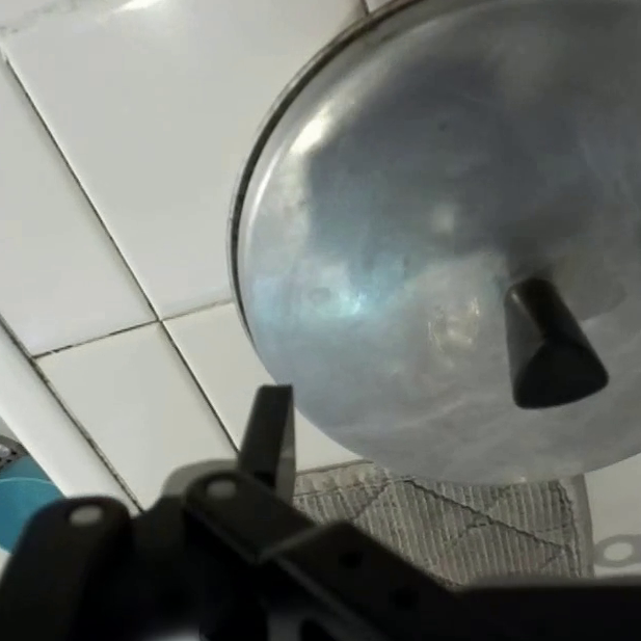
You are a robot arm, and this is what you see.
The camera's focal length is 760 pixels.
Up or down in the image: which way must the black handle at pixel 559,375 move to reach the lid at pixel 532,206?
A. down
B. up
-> B
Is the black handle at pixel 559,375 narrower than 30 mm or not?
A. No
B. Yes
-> B
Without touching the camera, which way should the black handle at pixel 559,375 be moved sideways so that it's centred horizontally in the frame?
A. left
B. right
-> A
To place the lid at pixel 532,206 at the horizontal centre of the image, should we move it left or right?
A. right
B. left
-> B
